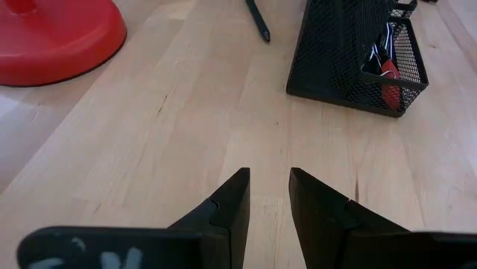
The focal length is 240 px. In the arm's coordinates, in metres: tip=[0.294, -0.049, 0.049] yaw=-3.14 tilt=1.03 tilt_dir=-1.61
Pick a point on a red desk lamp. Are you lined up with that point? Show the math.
Red desk lamp: pixel (63, 34)
Going straight down, the gripper lands at: (251, 220)
Error right in the image ≈ -0.174 m
Error up in the image ≈ 0.158 m
Image right, in the arm's axes = (cos(yaw), sin(yaw)) = (cos(-3.14), sin(-3.14)) = (-1.000, -0.002)
Image up, in the arm's axes = (-sin(yaw), cos(yaw)) = (0.002, -1.000)
Move = error right × image right + error up × image up = -0.174 × (-1.000, -0.002) + 0.158 × (0.002, -1.000) = (0.174, -0.158) m
New position = tip + move = (0.294, -0.049) + (0.174, -0.158) = (0.468, -0.207) m
Distance to move = √(0.174² + (-0.158)²) = 0.235 m
Lined up (within 0.02 m)? 0.235 ≥ 0.02, so no
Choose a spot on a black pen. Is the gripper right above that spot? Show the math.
Black pen: pixel (264, 26)
Going straight down, the gripper lands at: (251, 220)
Error right in the image ≈ 0.020 m
Error up in the image ≈ 0.229 m
Image right, in the arm's axes = (cos(yaw), sin(yaw)) = (cos(-3.14), sin(-3.14)) = (-1.000, -0.002)
Image up, in the arm's axes = (-sin(yaw), cos(yaw)) = (0.002, -1.000)
Move = error right × image right + error up × image up = 0.020 × (-1.000, -0.002) + 0.229 × (0.002, -1.000) = (-0.020, -0.229) m
New position = tip + move = (0.294, -0.049) + (-0.020, -0.229) = (0.274, -0.278) m
Distance to move = √((-0.020)² + (-0.229)²) = 0.230 m
Lined up (within 0.02 m)? 0.230 ≥ 0.02, so no
